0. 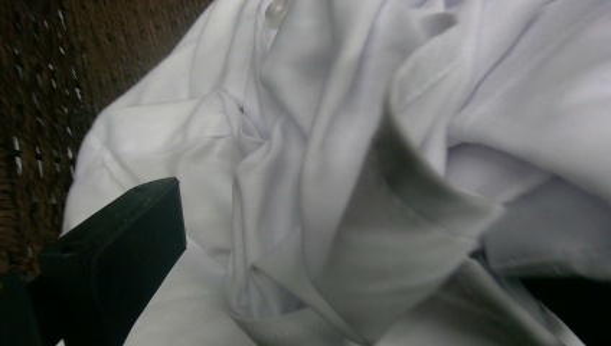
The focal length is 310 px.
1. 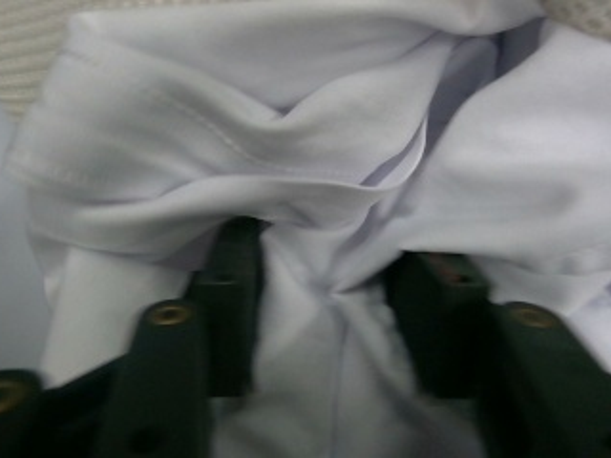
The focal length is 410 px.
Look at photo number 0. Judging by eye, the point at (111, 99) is 18.8 cm from the camera.
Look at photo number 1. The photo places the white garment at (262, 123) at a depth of 8.5 cm.
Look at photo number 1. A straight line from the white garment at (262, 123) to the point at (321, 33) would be 2.1 cm long.
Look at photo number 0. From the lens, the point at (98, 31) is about 19.3 cm away.
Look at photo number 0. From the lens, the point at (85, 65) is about 19.0 cm away.
